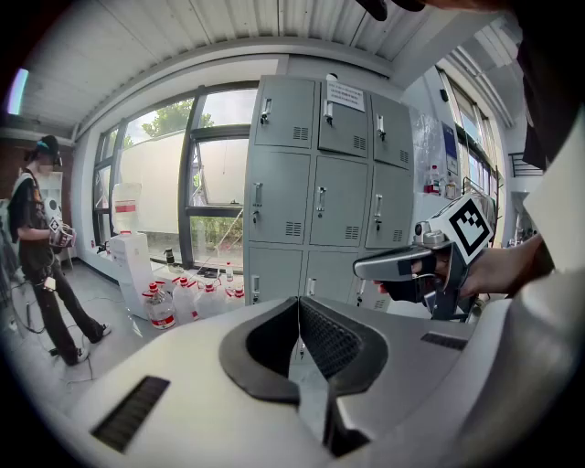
Along the camera's viewing axis, the lockers at pixel (320, 192) are 61.1cm out.
The camera sees the spot at pixel (397, 137) at a depth of 55.8cm.
The camera's distance to the spot at pixel (188, 125) comes out to 103.0cm.
Along the camera's viewing axis, the spot at pixel (194, 167) is 123.6cm out.
In this photo, of the spot at pixel (285, 219) and the spot at pixel (209, 233), the one closer to the camera is the spot at pixel (285, 219).
Along the camera's viewing axis, the spot at pixel (325, 164) is 58.7cm out.
As far as I can tell, the spot at pixel (300, 129) is 54.8cm from the camera.
The straight-line distance between the spot at pixel (188, 125) and the lockers at pixel (320, 192) is 161.2cm.
